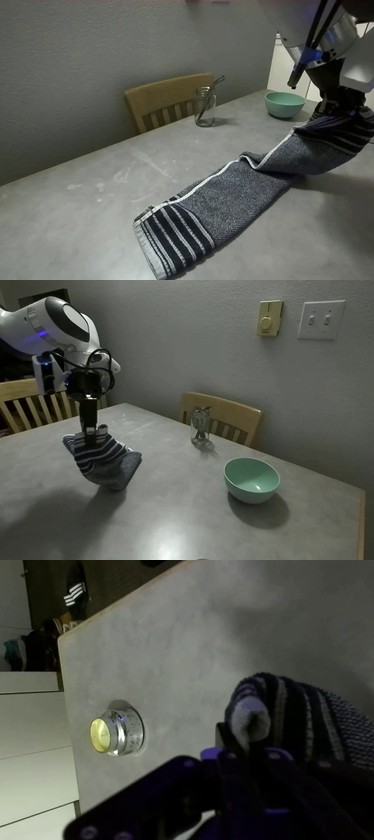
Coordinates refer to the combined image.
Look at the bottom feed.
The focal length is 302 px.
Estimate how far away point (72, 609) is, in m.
2.225
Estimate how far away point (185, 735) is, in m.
0.441
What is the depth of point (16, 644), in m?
2.621
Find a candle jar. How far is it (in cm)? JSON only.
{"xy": [120, 731], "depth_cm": 48.1}
